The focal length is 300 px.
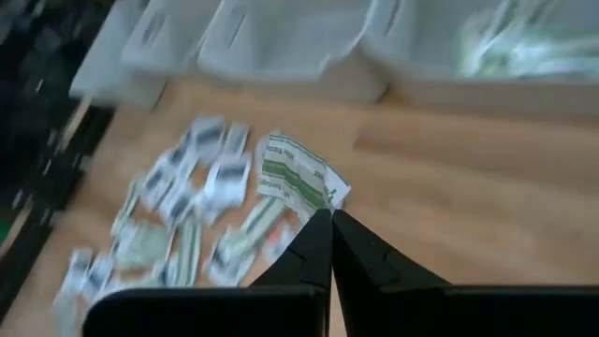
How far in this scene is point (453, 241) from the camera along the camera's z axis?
0.213 m

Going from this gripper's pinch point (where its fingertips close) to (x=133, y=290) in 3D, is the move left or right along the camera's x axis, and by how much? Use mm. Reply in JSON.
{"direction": "left", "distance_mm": 31}

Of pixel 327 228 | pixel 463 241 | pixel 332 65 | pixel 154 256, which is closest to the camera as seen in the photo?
pixel 327 228

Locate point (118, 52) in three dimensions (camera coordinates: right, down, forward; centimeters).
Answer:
(-34.8, -21.5, 55.5)

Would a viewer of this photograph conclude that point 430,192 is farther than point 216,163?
No

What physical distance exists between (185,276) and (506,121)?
337 mm

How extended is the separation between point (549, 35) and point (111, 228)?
0.545 metres

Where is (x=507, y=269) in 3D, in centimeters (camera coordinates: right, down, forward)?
(13.0, 6.4, 19.2)

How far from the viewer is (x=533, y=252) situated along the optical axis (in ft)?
0.619

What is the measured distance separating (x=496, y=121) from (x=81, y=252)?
55.8 centimetres

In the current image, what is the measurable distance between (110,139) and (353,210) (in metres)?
0.492

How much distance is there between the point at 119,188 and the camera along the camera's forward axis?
0.467 meters

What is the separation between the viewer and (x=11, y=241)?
0.593 metres

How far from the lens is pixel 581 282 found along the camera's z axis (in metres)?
0.173

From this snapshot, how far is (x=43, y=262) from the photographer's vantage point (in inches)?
19.93

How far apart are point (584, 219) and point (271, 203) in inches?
9.31

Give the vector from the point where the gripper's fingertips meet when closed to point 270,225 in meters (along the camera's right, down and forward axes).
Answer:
(-0.045, 0.036, 0.184)

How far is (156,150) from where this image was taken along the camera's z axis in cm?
45.2

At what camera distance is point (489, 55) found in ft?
0.759

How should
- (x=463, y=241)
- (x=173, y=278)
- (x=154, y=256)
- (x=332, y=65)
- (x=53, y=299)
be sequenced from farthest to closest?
(x=53, y=299) → (x=154, y=256) → (x=173, y=278) → (x=332, y=65) → (x=463, y=241)

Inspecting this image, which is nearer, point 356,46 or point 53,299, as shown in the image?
point 356,46

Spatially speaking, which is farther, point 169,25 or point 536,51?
point 169,25

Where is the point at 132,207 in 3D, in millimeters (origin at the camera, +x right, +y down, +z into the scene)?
(-248, 55, 429)

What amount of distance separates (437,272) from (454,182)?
6.8cm

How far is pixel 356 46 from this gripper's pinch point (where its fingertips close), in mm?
151

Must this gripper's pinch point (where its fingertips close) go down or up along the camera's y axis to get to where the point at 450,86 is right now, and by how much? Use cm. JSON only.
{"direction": "up", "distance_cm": 7.6}

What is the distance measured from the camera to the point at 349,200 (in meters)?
0.266
